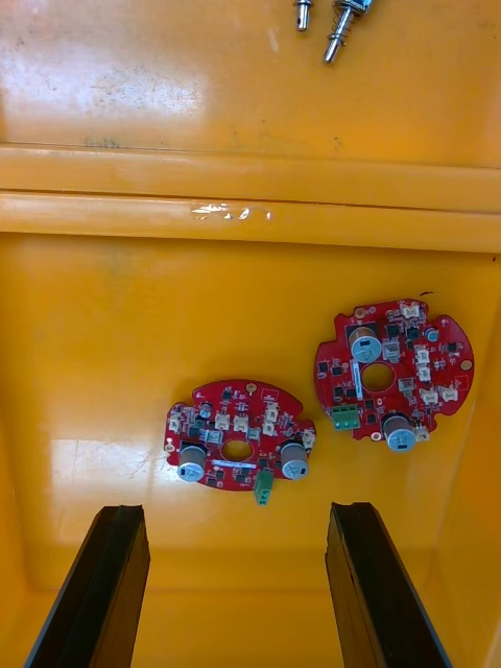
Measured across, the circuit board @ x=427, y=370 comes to 8.5 cm.
